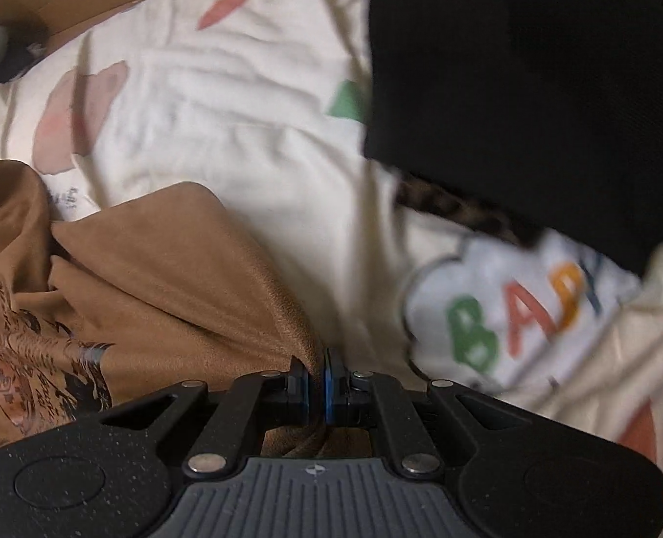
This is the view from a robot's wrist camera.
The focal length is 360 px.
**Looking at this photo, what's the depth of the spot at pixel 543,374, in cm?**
~18.3 cm

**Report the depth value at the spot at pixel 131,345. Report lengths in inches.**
~6.3 in

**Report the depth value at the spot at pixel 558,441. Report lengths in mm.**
~57 mm

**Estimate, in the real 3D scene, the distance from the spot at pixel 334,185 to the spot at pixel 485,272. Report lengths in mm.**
~112 mm

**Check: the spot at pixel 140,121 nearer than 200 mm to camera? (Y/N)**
N

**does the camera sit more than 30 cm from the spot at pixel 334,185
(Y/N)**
N

